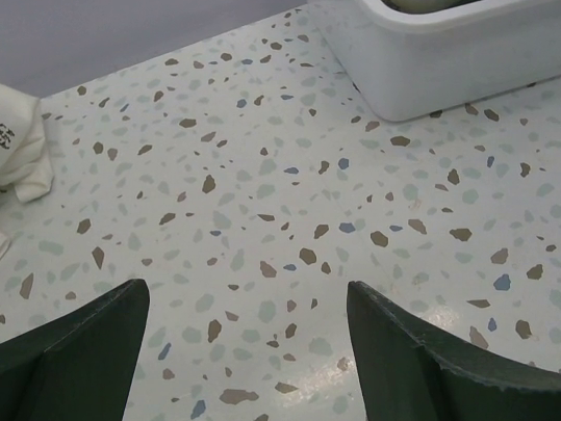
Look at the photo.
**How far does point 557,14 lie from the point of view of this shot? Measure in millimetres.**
383 millimetres

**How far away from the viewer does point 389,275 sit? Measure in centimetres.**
37.1 centimetres

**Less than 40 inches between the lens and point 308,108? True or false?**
True

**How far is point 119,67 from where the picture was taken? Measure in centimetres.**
59.3 centimetres

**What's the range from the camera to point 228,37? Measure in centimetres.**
58.9 centimetres

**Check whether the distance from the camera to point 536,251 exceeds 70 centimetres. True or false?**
False

